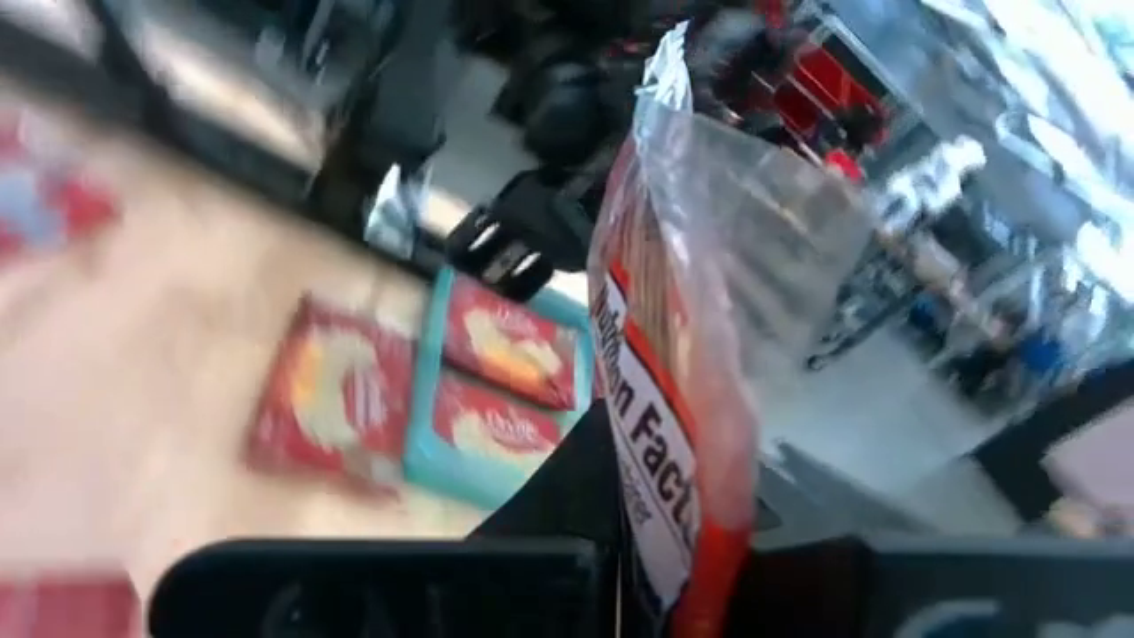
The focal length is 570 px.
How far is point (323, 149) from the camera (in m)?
0.516
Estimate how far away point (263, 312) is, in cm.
44.7
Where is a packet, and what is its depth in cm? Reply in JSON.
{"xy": [332, 419], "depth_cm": 40.9}
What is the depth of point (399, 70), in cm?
47.9
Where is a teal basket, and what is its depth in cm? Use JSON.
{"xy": [482, 481], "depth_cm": 46.1}
